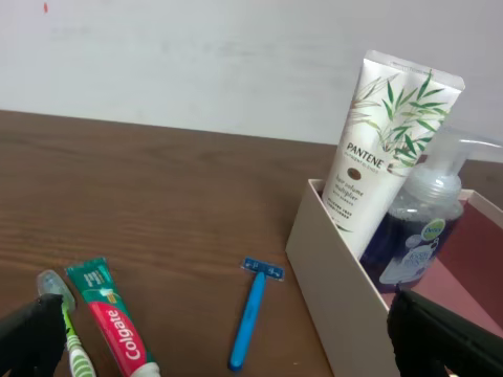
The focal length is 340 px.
What's the forward offset of the green-white toothbrush @ 51,284 from the fingertips along the tool axis?
(A) 27.5cm
(B) 121.3cm
(C) 57.8cm
(D) 13.1cm
D
camera to the toothpaste @ 88,273 distance pls
(A) 124.2cm
(B) 60.1cm
(C) 29.0cm
C
Is the toothpaste @ 88,273 left or right of the robot hand?
(A) left
(B) right
A
How big is the sideways gap from the hand to the green-white toothbrush @ 51,284, and which way?
(A) right 13.0cm
(B) left 13.0cm
B
How far do I need to slide sideways to line up with the blue razor @ 265,270?
(A) left 4.4cm
(B) right 4.4cm
B
Work out how far the blue razor @ 265,270 is from the camera's viewpoint.
(A) 33.4cm
(B) 15.6cm
A
